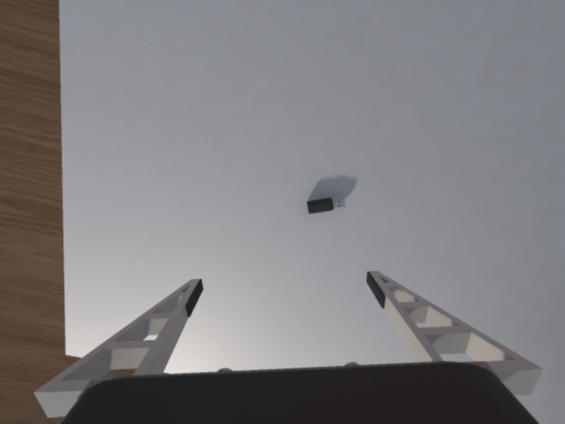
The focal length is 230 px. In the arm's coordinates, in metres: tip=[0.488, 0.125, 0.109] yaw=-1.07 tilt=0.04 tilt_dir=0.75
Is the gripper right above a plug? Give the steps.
Plug: pixel (325, 205)
Where the gripper would land: (283, 217)
Error right in the picture ≈ 0.041 m
Error up in the picture ≈ 0.015 m
Picture right, in the arm's axes = (cos(yaw), sin(yaw)) = (cos(-1.07), sin(-1.07)) = (0.480, -0.877)
Picture up, in the arm's axes = (-sin(yaw), cos(yaw)) = (0.877, 0.480)
Move = error right × picture right + error up × picture up = 0.041 × (0.480, -0.877) + 0.015 × (0.877, 0.480) = (0.033, -0.029) m
Goal = tip + move = (0.488, 0.125) + (0.033, -0.029) = (0.521, 0.096) m
Distance to move = √(0.033² + (-0.029)²) = 0.044 m
Lined up (within 0.02 m)? 0.044 ≥ 0.02, so no
